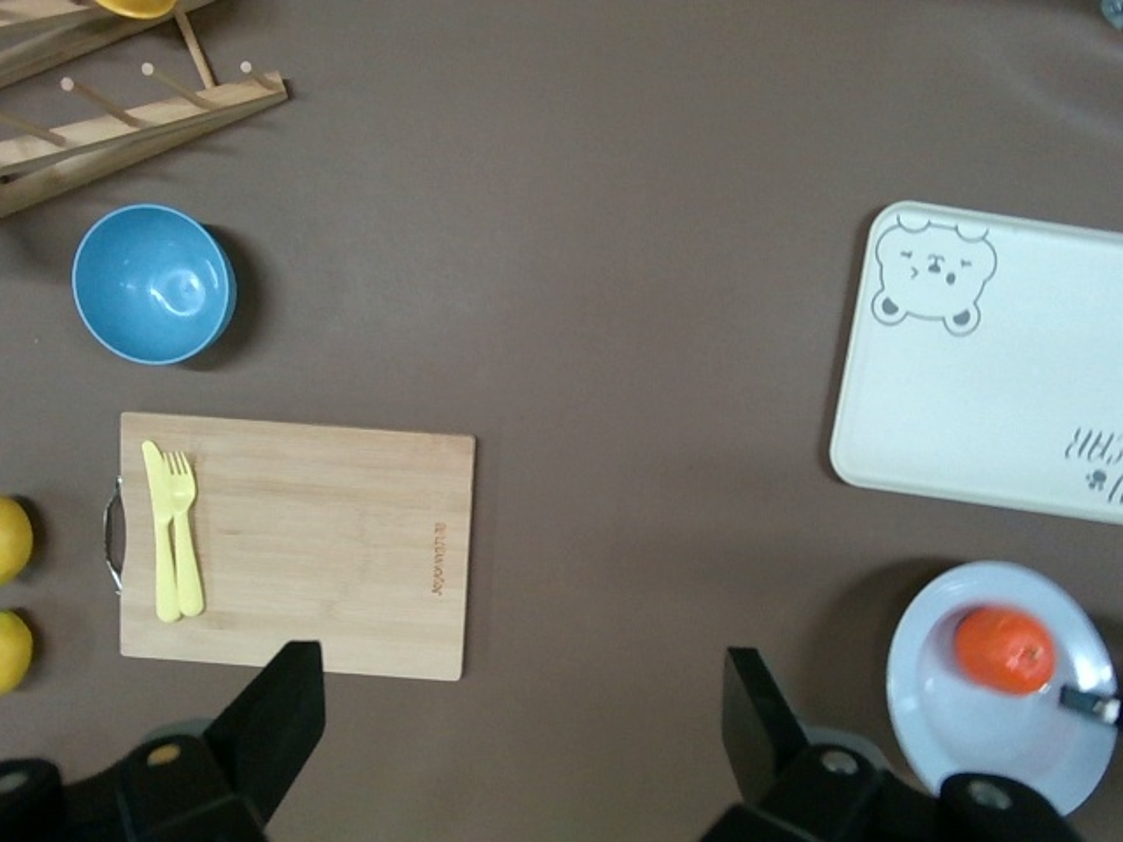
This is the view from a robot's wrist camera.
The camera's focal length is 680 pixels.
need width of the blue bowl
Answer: 12.9 cm
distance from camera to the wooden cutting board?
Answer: 63.9 cm
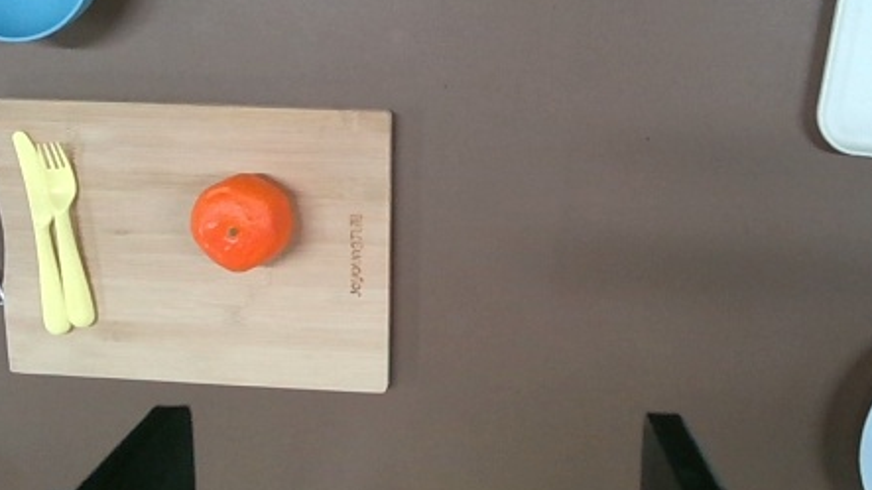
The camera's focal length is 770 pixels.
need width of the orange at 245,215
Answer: 7.5 cm
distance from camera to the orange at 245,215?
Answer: 56.5 cm
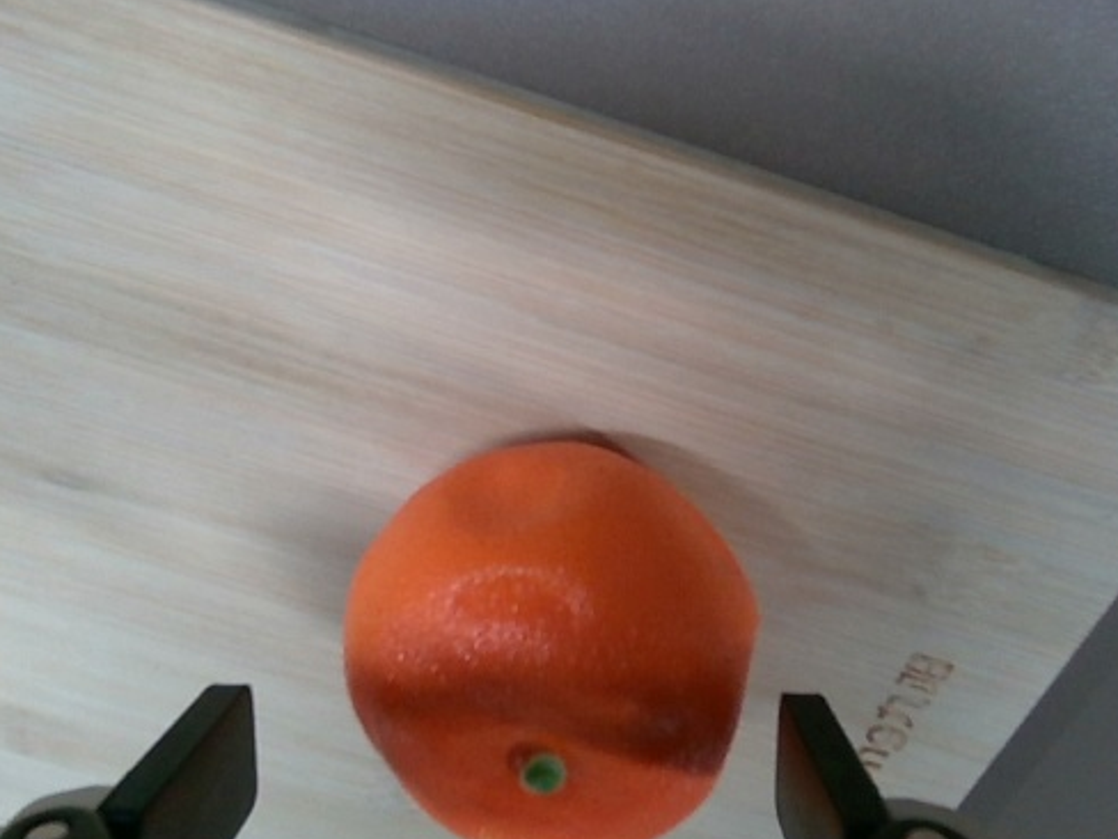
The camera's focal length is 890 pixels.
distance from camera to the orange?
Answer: 13.8 cm
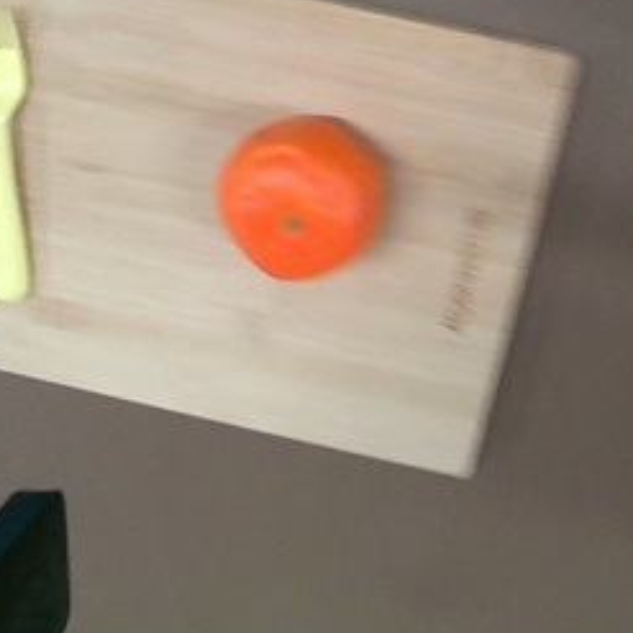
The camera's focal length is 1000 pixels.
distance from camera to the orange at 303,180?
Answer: 43.4 cm
